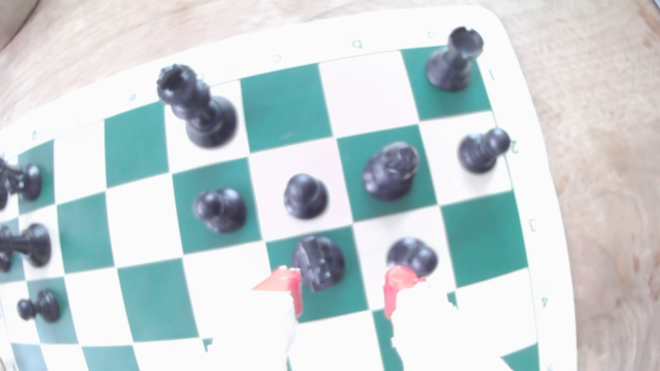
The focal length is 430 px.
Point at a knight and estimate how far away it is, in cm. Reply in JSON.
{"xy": [318, 261], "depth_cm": 14.0}
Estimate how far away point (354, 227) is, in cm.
17.7
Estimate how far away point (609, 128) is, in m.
0.190
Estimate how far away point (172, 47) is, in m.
0.188
